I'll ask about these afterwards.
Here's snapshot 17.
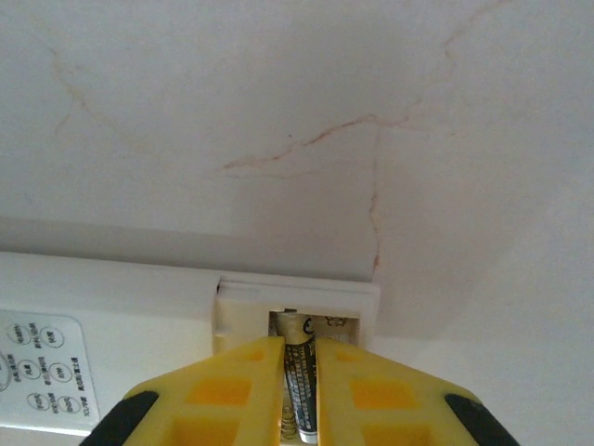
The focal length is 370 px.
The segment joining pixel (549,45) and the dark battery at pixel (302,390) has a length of 9 cm.
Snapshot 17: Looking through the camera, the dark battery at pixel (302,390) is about 9 cm away.
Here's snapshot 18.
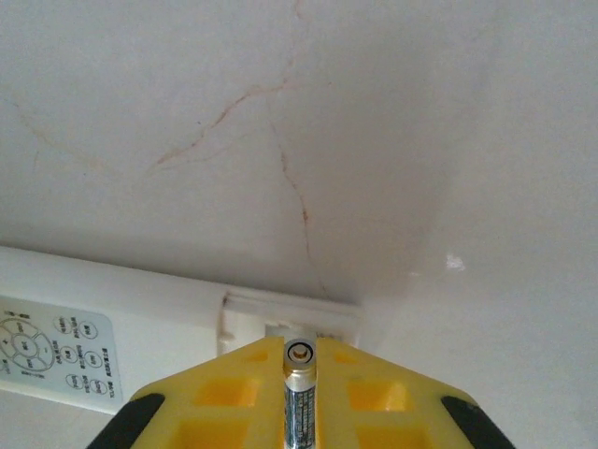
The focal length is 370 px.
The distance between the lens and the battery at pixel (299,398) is 9 cm.
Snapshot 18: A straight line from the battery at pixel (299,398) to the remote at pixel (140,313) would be 5 cm long.
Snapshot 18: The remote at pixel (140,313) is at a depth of 10 cm.
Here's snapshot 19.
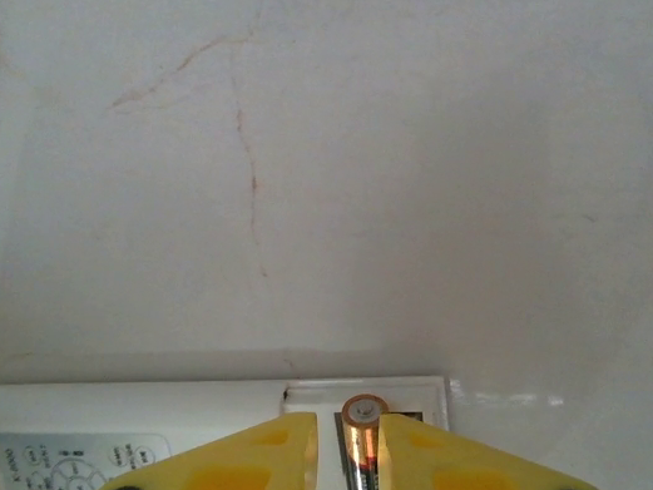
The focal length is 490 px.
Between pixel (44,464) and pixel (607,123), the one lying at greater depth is pixel (44,464).
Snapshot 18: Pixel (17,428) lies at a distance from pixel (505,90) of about 22 cm.
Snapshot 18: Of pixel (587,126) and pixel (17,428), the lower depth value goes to pixel (587,126).
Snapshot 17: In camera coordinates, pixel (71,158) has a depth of 9 cm.
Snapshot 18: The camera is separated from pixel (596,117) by 8 cm.
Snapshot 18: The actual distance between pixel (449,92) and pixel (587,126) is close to 3 cm.
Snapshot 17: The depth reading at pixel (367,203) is 9 cm.
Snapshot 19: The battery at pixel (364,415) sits 11 cm from the camera.
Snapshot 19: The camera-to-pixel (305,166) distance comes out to 12 cm.
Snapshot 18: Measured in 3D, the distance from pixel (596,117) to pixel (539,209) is 2 cm.
